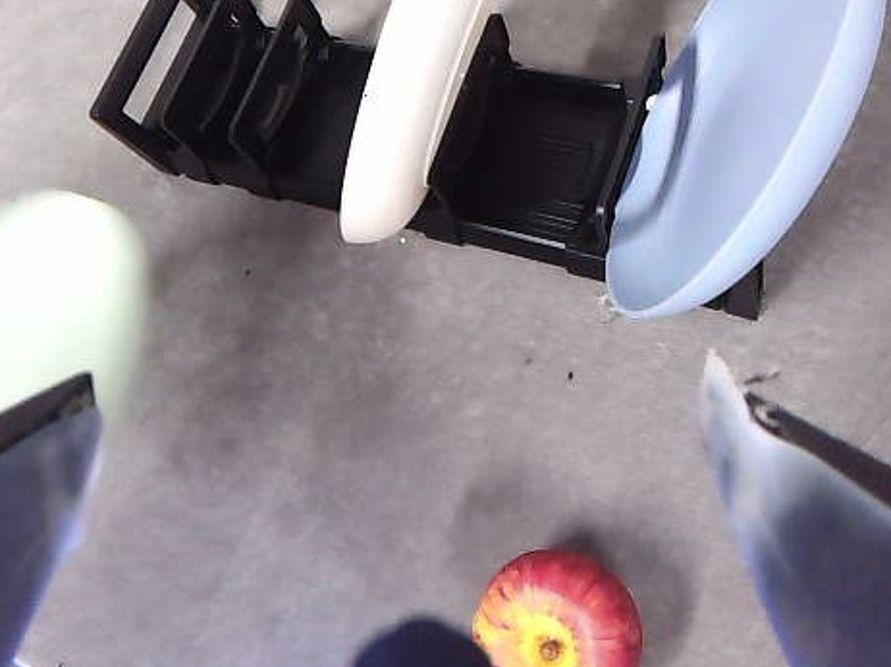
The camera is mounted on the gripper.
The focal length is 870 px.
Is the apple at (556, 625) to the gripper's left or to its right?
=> right
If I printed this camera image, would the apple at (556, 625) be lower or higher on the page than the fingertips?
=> lower
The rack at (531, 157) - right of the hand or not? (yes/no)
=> yes
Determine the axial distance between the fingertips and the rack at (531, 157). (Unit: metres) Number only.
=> 0.376
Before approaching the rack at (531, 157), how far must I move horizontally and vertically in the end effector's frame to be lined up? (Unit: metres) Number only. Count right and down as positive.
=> (0.072, 0.072)
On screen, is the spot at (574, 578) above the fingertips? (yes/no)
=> no
